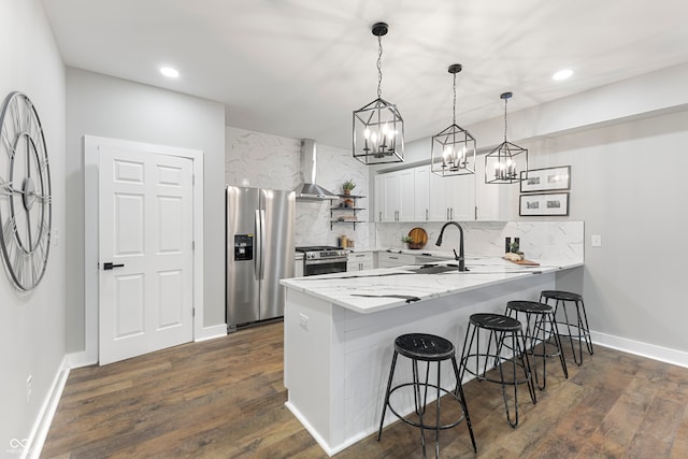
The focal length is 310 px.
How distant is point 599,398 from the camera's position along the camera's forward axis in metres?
2.28

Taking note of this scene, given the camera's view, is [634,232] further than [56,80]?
Yes

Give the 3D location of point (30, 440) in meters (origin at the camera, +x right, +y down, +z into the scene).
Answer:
(-1.71, 1.15, 1.67)

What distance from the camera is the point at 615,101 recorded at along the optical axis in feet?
9.96

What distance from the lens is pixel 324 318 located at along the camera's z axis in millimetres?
1790

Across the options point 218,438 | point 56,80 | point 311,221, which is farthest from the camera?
point 311,221

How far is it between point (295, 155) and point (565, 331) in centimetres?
445

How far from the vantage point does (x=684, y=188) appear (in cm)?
283

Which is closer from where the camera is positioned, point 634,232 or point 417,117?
point 634,232

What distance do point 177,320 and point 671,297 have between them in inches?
192

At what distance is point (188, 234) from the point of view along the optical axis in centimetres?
330

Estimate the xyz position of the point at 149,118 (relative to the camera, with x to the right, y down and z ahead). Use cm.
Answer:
(-195, -111, 308)

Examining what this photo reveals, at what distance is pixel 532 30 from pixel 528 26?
0.25ft

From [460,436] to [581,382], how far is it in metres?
1.41

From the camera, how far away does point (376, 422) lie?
1.92m

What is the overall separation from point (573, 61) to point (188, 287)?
4.26 metres

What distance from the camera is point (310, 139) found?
16.6 feet

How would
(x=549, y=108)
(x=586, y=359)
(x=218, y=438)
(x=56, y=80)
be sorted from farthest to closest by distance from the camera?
1. (x=549, y=108)
2. (x=586, y=359)
3. (x=56, y=80)
4. (x=218, y=438)

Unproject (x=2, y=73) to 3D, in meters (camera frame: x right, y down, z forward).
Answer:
(-1.51, -0.69, 1.35)

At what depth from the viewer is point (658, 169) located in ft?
9.74

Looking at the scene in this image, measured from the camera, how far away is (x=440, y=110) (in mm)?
3795

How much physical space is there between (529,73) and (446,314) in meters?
2.36

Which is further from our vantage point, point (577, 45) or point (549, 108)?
point (549, 108)
